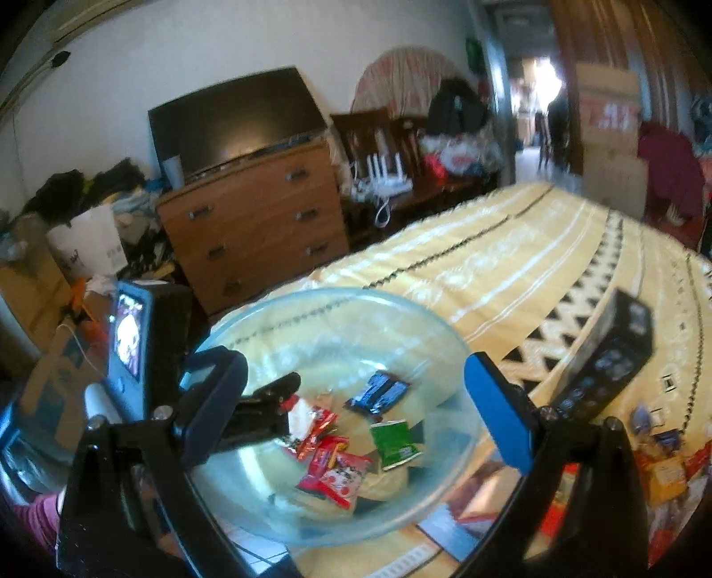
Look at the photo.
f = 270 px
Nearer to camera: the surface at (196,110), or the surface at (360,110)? surface at (196,110)
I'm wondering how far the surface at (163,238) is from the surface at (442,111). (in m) 1.968
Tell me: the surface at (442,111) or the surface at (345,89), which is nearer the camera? surface at (345,89)
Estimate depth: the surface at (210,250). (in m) 1.052
